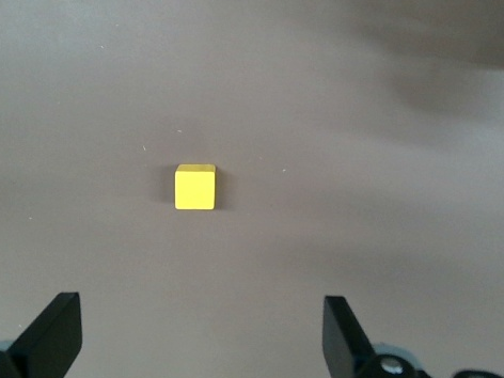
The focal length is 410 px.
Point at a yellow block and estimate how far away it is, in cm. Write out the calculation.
Location: (194, 187)
Endpoints: (195, 164), (195, 209)
Size in the image = 209 − 164 = 45 px
Real size ≈ 5.7 cm
Distance from the camera = focal length × real size / size in the image = 410 × 5.7 / 45 = 51.9 cm
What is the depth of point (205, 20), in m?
0.534
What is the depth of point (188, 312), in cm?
60.6
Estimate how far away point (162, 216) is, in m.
0.581
